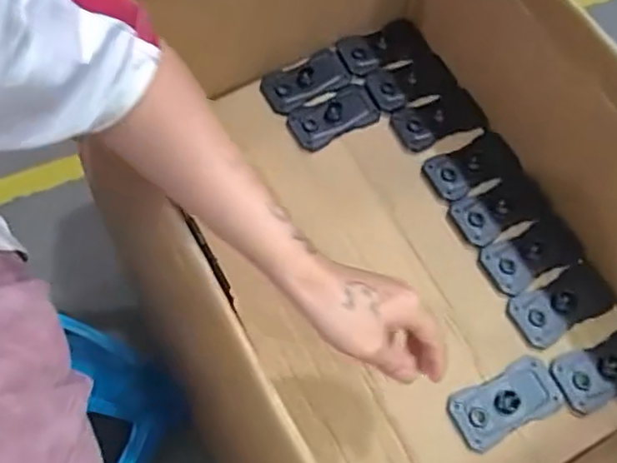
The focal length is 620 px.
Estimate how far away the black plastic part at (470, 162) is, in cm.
73.3
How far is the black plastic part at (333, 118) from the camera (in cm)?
74.7
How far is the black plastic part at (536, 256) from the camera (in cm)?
69.0
